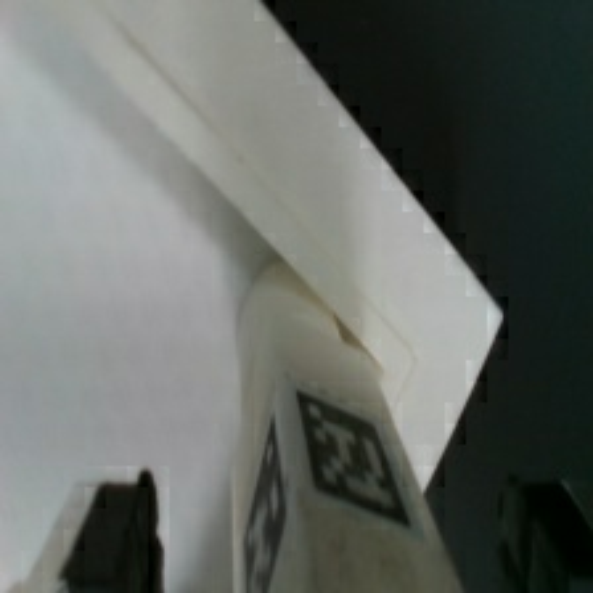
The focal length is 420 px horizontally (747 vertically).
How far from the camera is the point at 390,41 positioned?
0.435ft

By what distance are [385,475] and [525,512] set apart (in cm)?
2.7

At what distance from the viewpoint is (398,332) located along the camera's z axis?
0.404 feet

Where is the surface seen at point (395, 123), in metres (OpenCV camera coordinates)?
(0.031, -0.031, 0.138)

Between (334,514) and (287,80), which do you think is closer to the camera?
(334,514)

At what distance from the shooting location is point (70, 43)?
0.383 feet

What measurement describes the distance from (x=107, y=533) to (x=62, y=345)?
7.6cm

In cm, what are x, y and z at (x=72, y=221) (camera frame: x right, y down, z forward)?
(-6.9, -1.2, 12.7)

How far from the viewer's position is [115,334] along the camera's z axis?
13.6cm

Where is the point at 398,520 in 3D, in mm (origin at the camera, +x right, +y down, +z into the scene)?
(18, 24, 77)

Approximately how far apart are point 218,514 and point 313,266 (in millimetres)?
75

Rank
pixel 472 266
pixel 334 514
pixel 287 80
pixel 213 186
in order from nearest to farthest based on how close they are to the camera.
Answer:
1. pixel 334 514
2. pixel 287 80
3. pixel 213 186
4. pixel 472 266

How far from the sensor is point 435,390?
13.0 cm

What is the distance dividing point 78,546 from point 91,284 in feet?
0.238

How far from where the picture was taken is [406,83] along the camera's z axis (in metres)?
0.136

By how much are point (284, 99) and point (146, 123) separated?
0.153ft

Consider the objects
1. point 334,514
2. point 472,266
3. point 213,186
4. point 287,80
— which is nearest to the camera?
point 334,514

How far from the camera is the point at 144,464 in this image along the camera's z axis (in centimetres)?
14.8

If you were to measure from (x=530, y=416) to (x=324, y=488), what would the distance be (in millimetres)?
140

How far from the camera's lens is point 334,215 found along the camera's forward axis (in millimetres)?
112

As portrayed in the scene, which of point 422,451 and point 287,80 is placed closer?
point 287,80

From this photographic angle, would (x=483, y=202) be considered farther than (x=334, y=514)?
Yes

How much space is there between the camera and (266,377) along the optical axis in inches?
3.72
